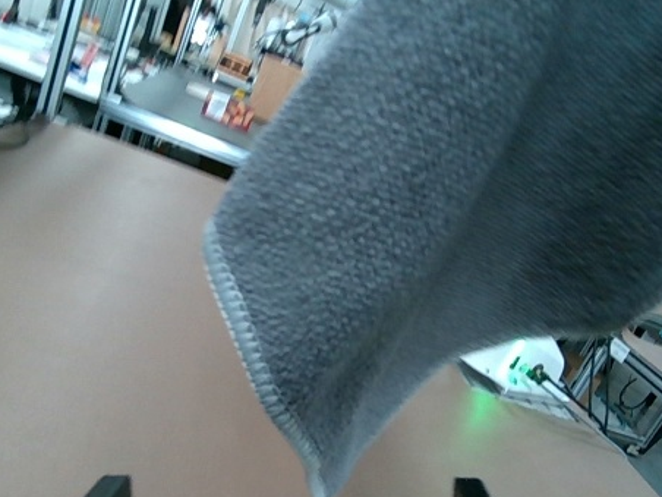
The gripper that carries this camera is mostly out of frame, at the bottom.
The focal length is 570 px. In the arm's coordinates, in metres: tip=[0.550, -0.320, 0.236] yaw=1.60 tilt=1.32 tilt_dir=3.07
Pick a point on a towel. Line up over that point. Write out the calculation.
Towel: at (443, 182)
Going straight down, the gripper lands at: (294, 490)
Error right in the image ≈ -0.001 m
Error up in the image ≈ -0.008 m (as if seen from straight overhead; perspective puts the point's pixel above the landing spot)
Image right, in the arm's axes = (cos(yaw), sin(yaw)) = (cos(1.60), sin(1.60)) = (-0.029, 1.000)
Image up, in the arm's axes = (-sin(yaw), cos(yaw)) = (-1.000, -0.029)
Move = error right × image right + error up × image up = -0.001 × (-0.029, 1.000) + (-0.008) × (-1.000, -0.029) = (0.008, -0.001) m
Target = tip + move = (0.550, -0.320) + (0.008, -0.001) = (0.558, -0.321) m
Distance to move = √(0.008² + (-0.001)²) = 0.008 m
Lined up to begin with (within 0.02 m)? 0.008 < 0.02, so yes
